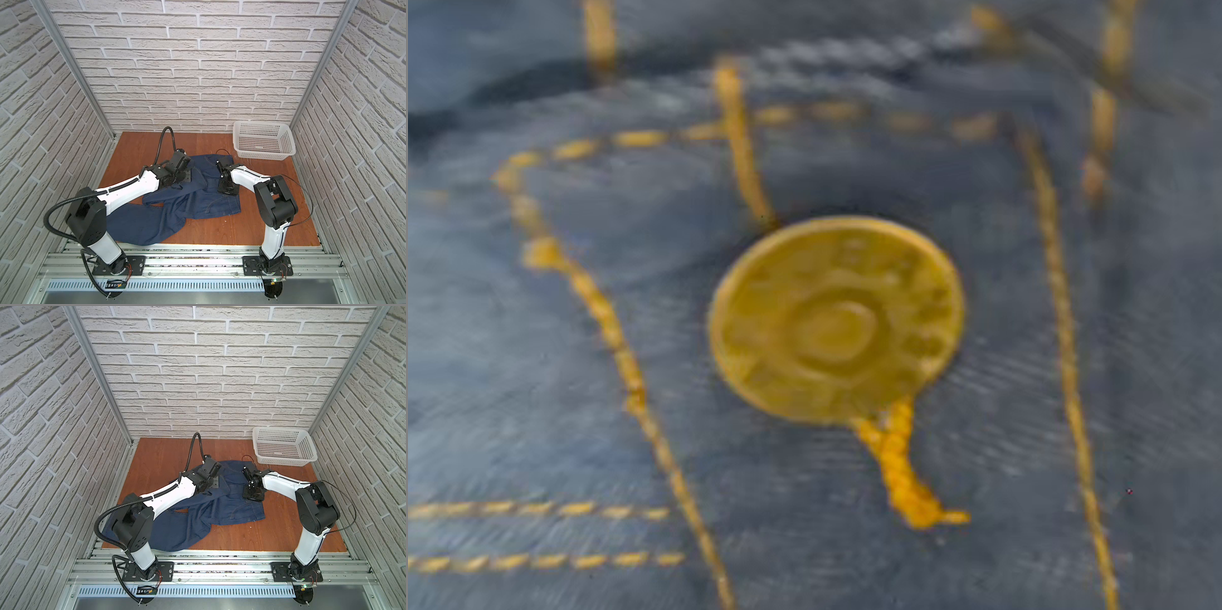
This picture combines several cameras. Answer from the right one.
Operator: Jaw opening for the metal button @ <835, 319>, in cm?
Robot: 2.4
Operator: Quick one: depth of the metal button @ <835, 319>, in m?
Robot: 0.078
